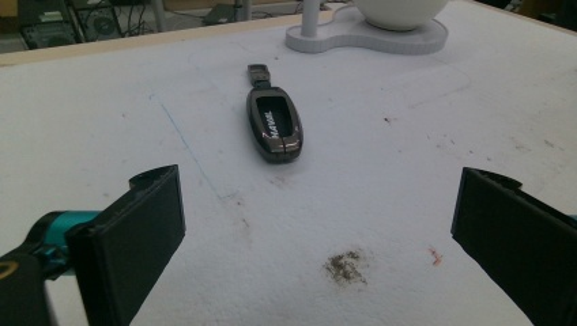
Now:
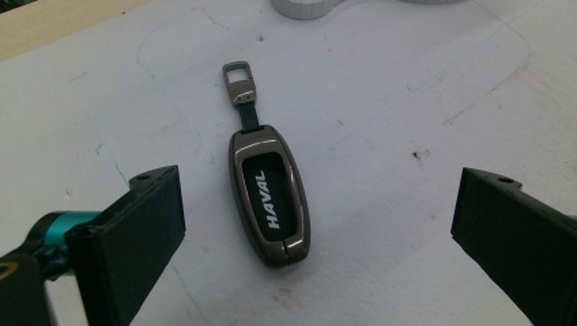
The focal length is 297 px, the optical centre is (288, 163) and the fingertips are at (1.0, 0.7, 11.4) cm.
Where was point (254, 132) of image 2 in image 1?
[267, 89]
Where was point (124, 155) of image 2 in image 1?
[169, 101]
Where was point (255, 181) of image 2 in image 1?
[264, 114]
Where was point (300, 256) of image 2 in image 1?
[294, 152]
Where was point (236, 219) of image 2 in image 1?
[246, 137]
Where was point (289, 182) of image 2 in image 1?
[289, 111]
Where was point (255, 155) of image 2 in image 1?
[266, 96]
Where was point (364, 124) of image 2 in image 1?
[348, 102]
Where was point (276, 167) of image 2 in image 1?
[281, 107]
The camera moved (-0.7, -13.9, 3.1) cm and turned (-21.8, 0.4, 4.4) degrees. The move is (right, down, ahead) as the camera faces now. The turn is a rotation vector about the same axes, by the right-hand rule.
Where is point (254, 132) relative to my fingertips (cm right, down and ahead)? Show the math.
In image 1: (267, 89)
Lens distortion: small
Corrected for the turn = (267, 89) rotated by (21.8, -0.4, -4.4) degrees = (249, -49)
Disparity in y = -49 − 132 = -181 px
Pixels from centre = -49 − 163 = -212 px
Depth = (focal length × move down − pixels from centre × move ahead) / disparity = (297 × (-13.9) − (-212) × 3.1) / (-181) = (-4128.3 − (-657.2)) / (-181) = -3471.1 / (-181) = 19.2 cm
Right of the camera = (x − centre x) × depth / focal length = (254 − 288) × 19.2 / 297 = -2.2 cm
Down from the camera = (y − centre y) × depth / focal length = (132 − 163) × 19.2 / 297 = -2.0 cm
Offset = (right, down, depth) − fingertips = (-2.2, -2.0, 19.2) − (1.0, 0.7, 11.4) = (-3.2, -2.7, 7.8) cm
Between the fingers? no
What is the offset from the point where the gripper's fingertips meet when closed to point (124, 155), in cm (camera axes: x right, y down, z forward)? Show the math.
In image 1: (169, 101)
Lens distortion: small
Corrected for the turn = (169, 101) rotated by (21.8, -0.4, -4.4) degrees = (136, -23)
Disparity in y = -23 − 155 = -178 px
Pixels from centre = -23 − 163 = -186 px
Depth = (focal length × move down − pixels from centre × move ahead) / disparity = (297 × (-13.9) − (-186) × 3.1) / (-178) = (-4128.3 − (-576.6)) / (-178) = -3551.7 / (-178) = 20.0 cm
Right of the camera = (x − centre x) × depth / focal length = (124 − 288) × 20.0 / 297 = -11.0 cm
Down from the camera = (y − centre y) × depth / focal length = (155 − 163) × 20.0 / 297 = -0.5 cm
Offset = (right, down, depth) − fingertips = (-11.0, -0.5, 20.0) − (1.0, 0.7, 11.4) = (-12.0, -1.2, 8.6) cm
Between the fingers? no
